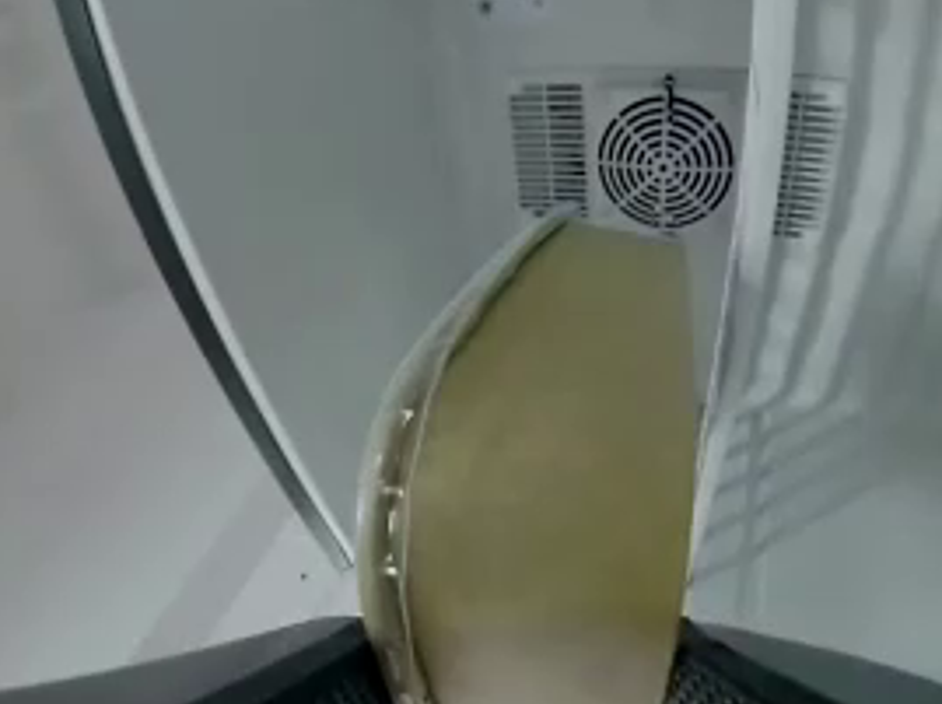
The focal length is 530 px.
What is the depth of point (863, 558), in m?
0.27
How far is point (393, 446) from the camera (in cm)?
7.8
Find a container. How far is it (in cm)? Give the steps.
Location: (544, 513)
Edges: (365, 477), (693, 510)
Size in pixels = √((693 - 365)² + (510 - 477)²) = 330 px
Physical size ≈ 4.9 cm
Distance = focal length · physical size / size in pixels = 530 · 4.9 / 330 = 7.9 cm
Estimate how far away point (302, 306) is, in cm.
22.9
